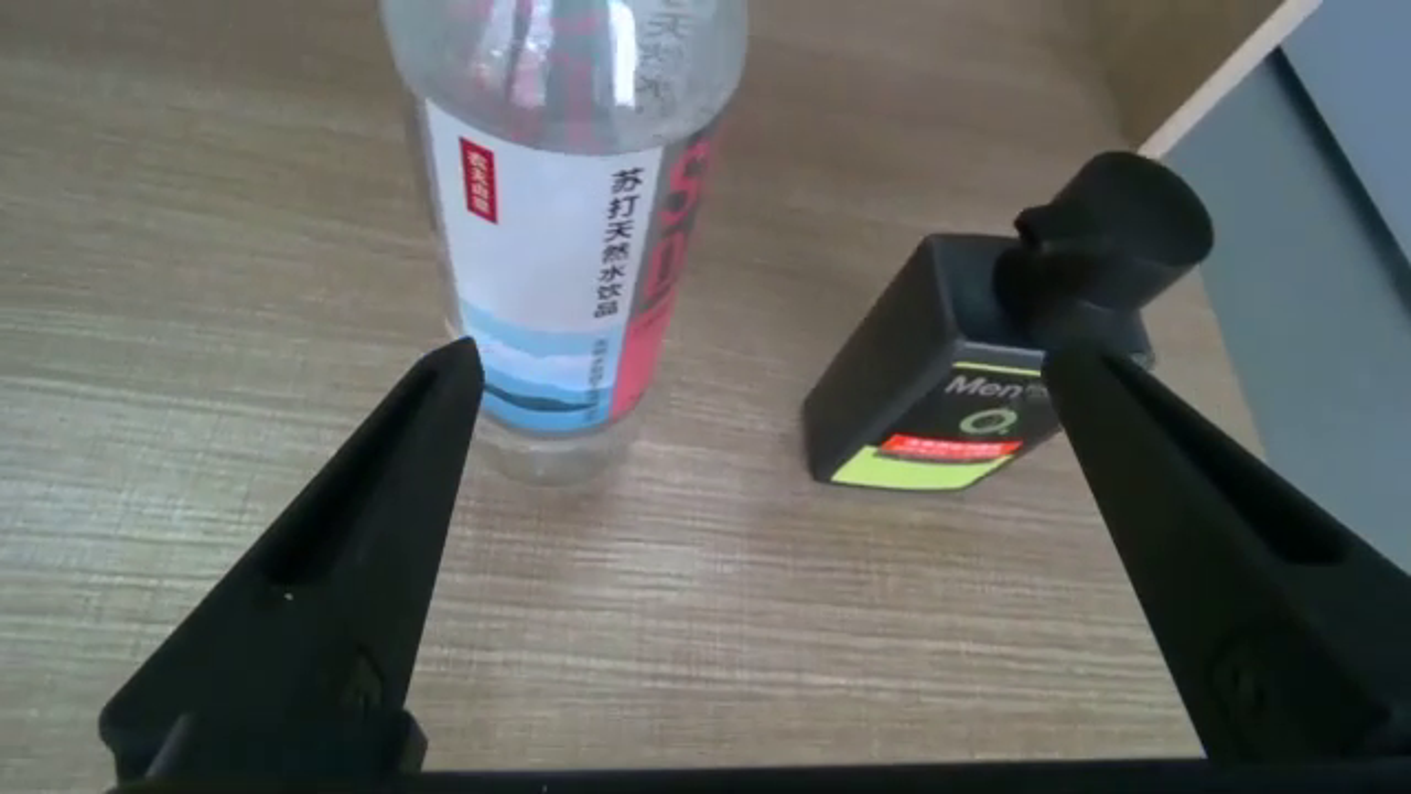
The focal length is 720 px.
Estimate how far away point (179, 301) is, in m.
0.219
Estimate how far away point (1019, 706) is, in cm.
22.6
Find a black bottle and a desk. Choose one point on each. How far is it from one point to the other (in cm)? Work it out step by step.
Black bottle: pixel (938, 378), depth: about 17.8 cm
Desk: pixel (177, 420), depth: about 20.6 cm
Gap across the image: about 21.0 cm
Depth gap = 20.6 - 17.8 = 2.8 cm
Straight-line distance = sqrt(gap across the image^2 + depth gap^2) = sqrt(21.0^2 + 2.8^2) = 21.2 cm
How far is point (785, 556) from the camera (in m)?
0.230
